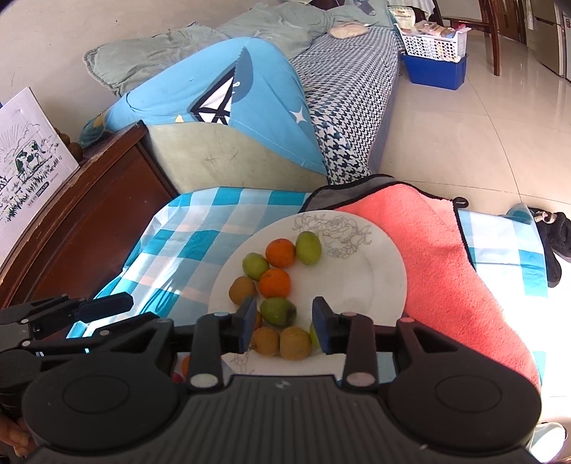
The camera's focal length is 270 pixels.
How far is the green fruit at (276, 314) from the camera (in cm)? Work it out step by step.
Actual size ≈ 2.8 cm
Endpoints: (272, 326), (284, 297)
Size in the image = √((284 - 272)² + (326 - 297)²) = 31 px
Distance = focal length · actual size / size in the image = 270 · 2.8 / 31 = 24.4 cm
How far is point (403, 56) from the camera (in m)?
1.197
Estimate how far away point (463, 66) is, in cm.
103.9
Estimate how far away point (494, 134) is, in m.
0.790
